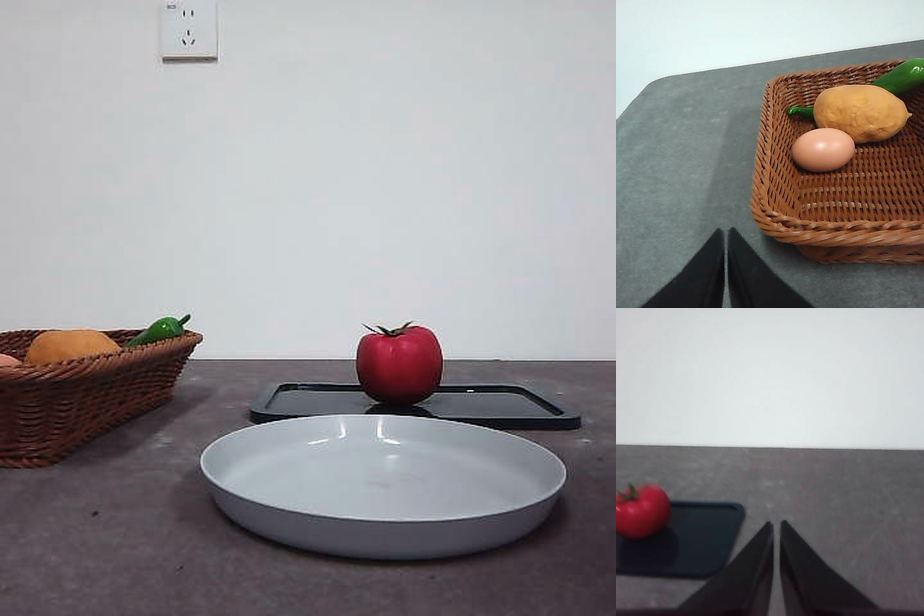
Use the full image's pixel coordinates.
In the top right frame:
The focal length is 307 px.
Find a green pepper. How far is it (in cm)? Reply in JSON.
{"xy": [905, 75], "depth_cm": 34.3}
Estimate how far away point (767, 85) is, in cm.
40.1
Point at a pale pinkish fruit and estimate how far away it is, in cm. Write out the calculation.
Location: (823, 149)
Edges: (791, 150), (854, 150)
Apparent size = 854 − 791 = 63 px
Physical size ≈ 6.0 cm
Distance = focal length × physical size / apparent size = 307 × 6.0 / 63 = 29.2 cm
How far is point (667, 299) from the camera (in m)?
0.075
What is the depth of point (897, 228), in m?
0.184
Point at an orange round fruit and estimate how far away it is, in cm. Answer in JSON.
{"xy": [862, 112], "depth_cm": 30.7}
